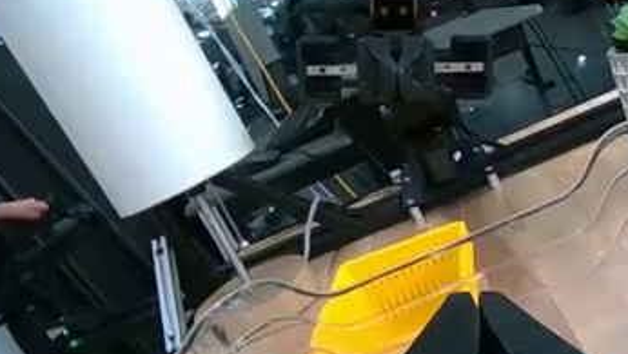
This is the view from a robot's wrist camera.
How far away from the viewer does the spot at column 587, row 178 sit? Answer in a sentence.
The range from the camera to the spot at column 587, row 178 is 61 centimetres.
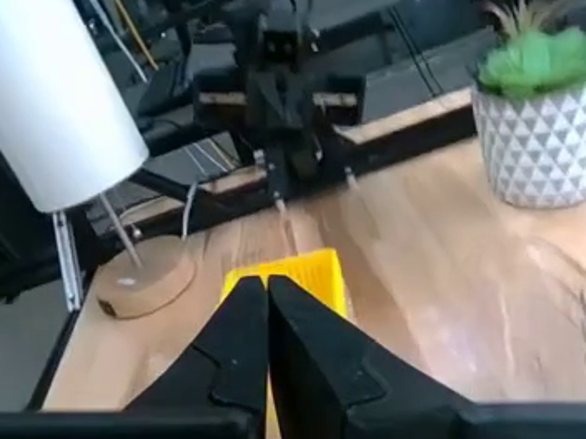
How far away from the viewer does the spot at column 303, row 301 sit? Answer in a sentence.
The range from the camera to the spot at column 303, row 301 is 9 centimetres.
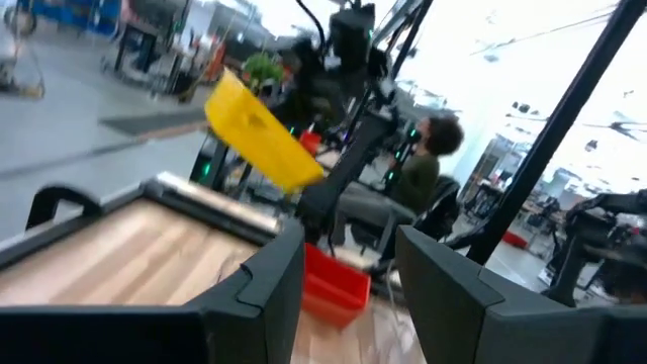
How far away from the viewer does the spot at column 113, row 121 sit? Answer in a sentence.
The range from the camera to the spot at column 113, row 121 is 374 centimetres.
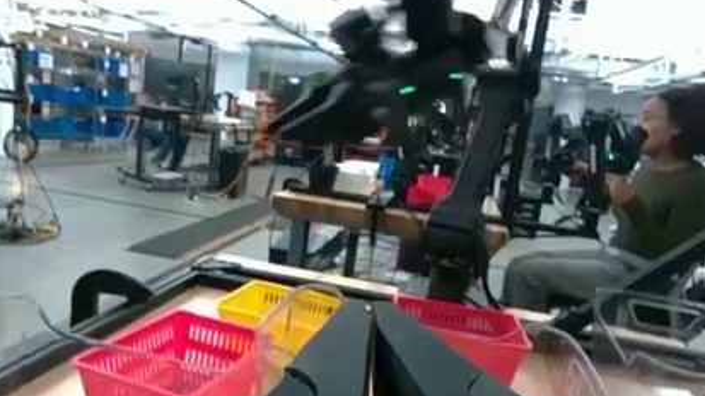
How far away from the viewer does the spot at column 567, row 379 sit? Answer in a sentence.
The range from the camera to the spot at column 567, row 379 is 67 centimetres.
